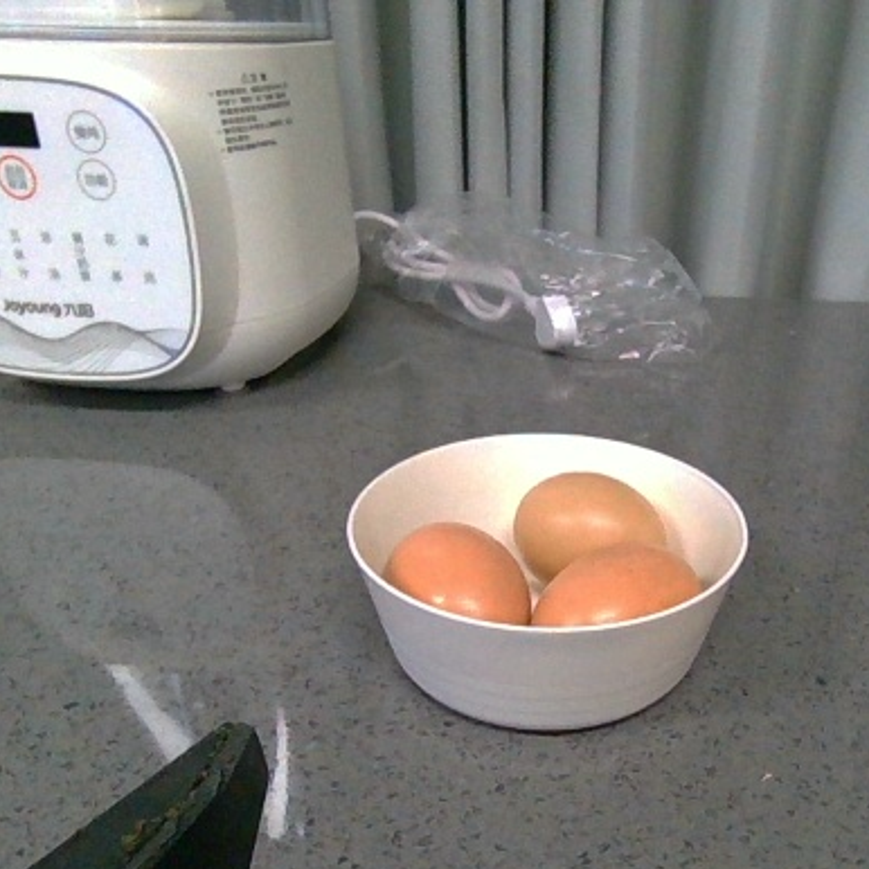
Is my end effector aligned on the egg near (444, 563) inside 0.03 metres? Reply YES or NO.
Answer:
NO
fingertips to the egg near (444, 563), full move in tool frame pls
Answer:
left 0.036 metres, then down 0.061 metres, then forward 0.144 metres
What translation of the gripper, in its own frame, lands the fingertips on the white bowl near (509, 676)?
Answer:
left 0.016 metres, then down 0.076 metres, then forward 0.111 metres
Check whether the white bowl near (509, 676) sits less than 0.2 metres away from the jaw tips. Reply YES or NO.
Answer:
YES
